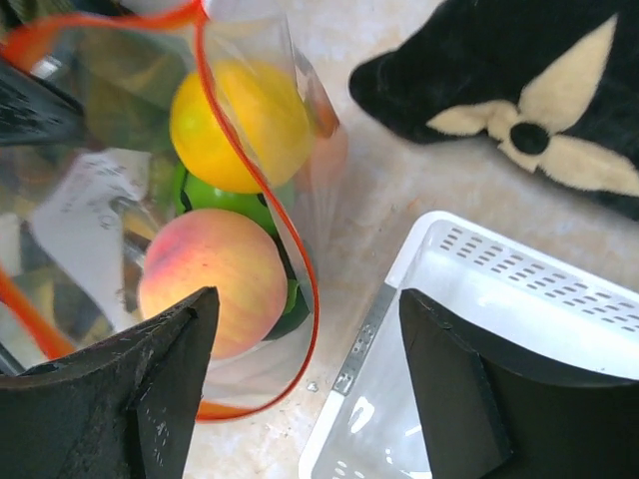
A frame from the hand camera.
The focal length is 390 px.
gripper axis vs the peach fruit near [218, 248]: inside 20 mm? No
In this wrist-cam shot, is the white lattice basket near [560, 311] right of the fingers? Yes
